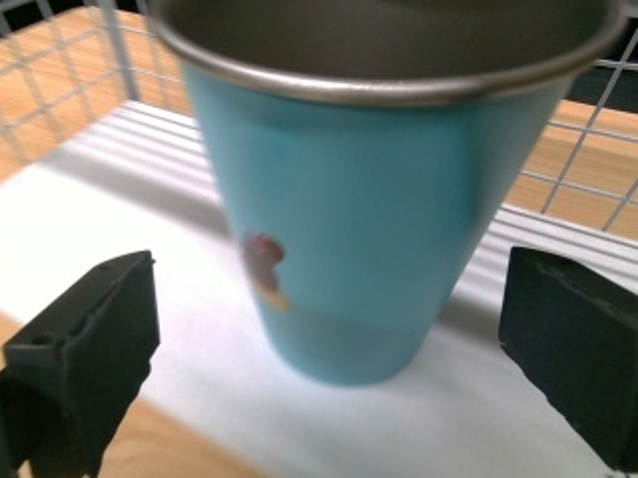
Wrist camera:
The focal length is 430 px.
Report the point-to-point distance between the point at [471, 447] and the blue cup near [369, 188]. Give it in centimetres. 11.3
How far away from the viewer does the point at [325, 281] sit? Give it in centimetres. 11.5
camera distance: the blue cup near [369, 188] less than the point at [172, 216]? yes
